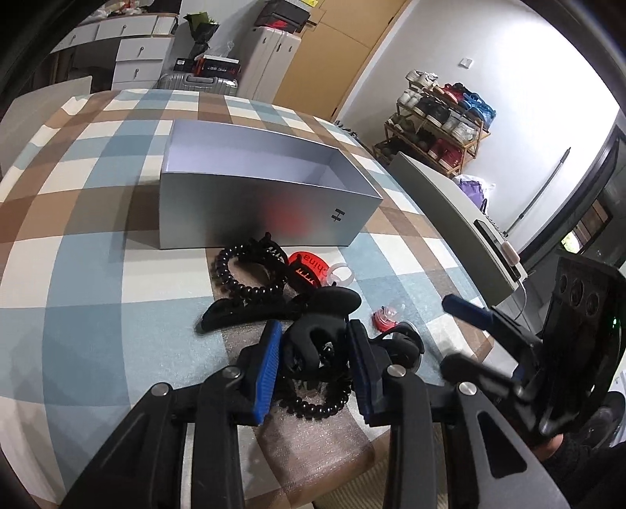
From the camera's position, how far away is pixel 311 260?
20.1 centimetres

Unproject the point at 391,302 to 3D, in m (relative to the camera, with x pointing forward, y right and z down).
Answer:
(0.224, 0.075, 0.033)

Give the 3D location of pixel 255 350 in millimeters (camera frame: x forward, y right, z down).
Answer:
(92, -24, 34)

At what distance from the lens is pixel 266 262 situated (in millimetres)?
175

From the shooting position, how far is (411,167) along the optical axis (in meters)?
0.504

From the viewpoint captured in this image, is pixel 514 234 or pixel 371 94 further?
pixel 371 94

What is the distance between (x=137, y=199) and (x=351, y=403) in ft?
0.774

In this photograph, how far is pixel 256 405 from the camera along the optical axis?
0.214 ft

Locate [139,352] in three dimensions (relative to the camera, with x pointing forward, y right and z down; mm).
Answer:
(104, -98, 47)

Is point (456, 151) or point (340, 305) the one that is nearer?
point (340, 305)

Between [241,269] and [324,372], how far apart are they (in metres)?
0.101

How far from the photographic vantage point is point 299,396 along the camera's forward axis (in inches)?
5.16

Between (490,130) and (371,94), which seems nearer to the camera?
(490,130)

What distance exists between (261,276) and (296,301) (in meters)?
0.036

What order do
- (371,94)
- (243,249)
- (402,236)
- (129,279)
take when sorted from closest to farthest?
(129,279), (243,249), (402,236), (371,94)

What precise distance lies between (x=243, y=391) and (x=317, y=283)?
0.372 feet

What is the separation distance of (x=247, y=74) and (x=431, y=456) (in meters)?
1.740

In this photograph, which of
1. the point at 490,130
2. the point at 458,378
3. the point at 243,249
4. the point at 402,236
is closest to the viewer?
the point at 458,378

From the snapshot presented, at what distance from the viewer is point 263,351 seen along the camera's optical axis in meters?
0.091

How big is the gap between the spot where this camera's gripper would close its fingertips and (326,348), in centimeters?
1.8

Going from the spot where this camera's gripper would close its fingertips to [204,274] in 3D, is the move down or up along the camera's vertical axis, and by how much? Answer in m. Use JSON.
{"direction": "up", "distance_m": 0.030}

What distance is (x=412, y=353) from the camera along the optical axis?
0.135 meters

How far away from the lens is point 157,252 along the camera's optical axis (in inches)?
5.79

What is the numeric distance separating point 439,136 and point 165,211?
66.04 inches

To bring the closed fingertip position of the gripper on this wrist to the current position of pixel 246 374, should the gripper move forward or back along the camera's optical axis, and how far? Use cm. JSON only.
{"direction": "back", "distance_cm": 5.4}

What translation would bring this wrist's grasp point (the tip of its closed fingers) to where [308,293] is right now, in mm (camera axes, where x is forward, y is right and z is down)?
(33, -4, -17)

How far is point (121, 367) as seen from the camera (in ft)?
0.302
